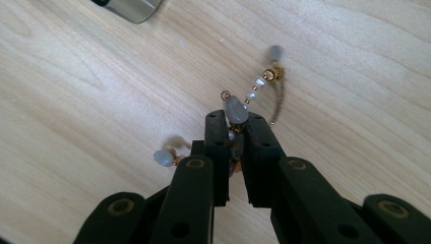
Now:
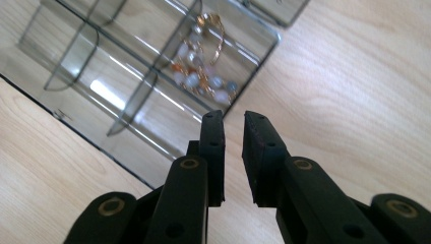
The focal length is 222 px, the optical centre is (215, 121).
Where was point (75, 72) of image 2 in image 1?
out of view
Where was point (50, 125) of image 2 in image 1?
out of view
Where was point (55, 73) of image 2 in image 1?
out of view
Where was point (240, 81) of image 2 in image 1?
out of view
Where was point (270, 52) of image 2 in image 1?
out of view
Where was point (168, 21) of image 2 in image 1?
out of view
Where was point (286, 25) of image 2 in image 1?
out of view
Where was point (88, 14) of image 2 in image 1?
out of view
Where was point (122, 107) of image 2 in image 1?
out of view
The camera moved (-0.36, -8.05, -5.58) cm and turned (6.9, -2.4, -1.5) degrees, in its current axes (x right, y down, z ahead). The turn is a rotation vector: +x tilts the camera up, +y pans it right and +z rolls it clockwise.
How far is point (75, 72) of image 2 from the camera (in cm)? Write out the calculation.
Match in image 1: out of view, so can't triangulate
Depth ≈ 18.6 cm
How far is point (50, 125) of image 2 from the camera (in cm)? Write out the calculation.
Match in image 1: out of view, so can't triangulate
Depth ≈ 19.1 cm
